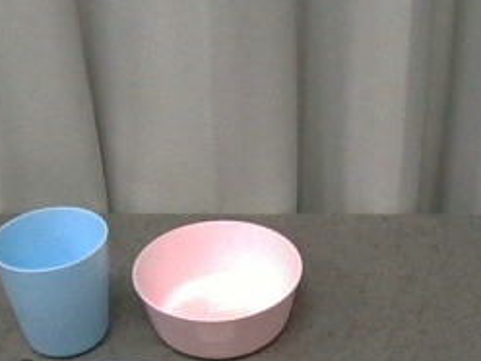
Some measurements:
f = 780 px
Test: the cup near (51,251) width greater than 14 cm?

No.

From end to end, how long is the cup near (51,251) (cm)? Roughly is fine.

10 cm.

